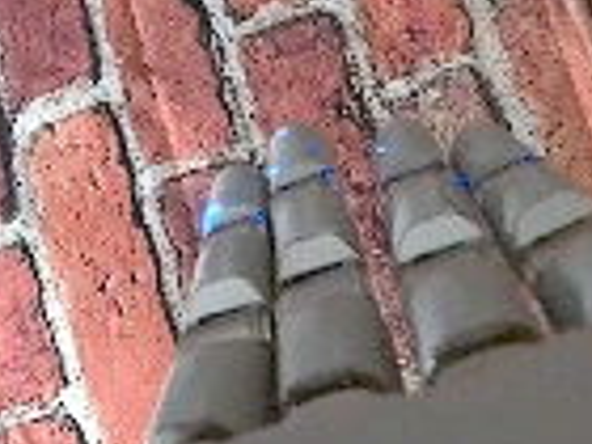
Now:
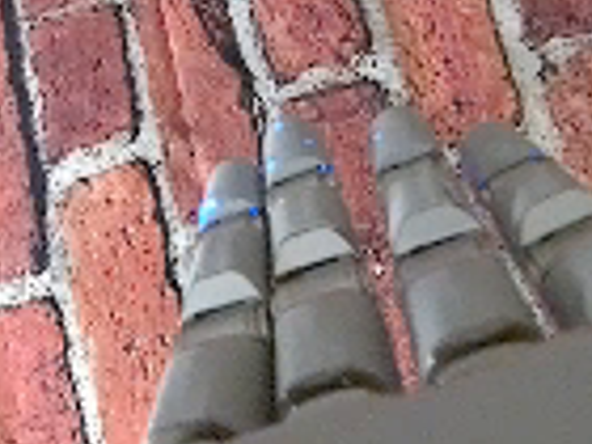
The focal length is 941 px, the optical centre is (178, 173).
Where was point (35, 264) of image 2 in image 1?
[5, 211]
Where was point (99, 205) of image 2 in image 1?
[65, 150]
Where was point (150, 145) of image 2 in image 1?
[111, 89]
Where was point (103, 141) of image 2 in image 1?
[65, 86]
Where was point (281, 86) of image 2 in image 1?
[237, 23]
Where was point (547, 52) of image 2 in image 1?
out of view
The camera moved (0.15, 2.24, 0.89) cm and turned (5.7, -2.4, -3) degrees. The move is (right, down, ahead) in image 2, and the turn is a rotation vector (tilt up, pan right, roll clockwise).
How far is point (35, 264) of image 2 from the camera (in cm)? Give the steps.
Match in image 1: (5, 211)
Lens distortion: small, but non-square pixels can throw off triangulation
Depth ≈ 53.4 cm
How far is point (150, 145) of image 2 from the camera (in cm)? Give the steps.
Match in image 1: (111, 89)
Lens distortion: small, but non-square pixels can throw off triangulation
Depth ≈ 53.5 cm
